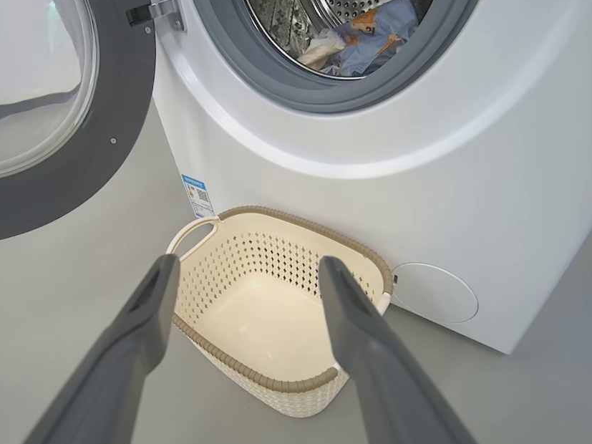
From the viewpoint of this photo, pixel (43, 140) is 0.367 m away.
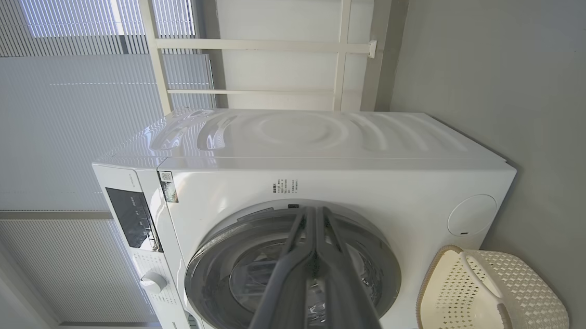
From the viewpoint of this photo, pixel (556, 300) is 0.353 m away.
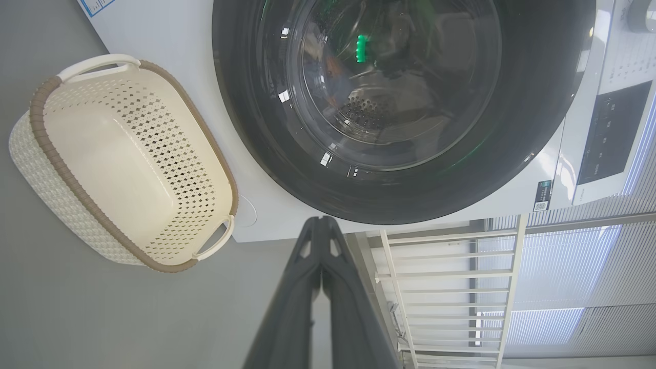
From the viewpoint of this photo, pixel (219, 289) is 0.575 m away.
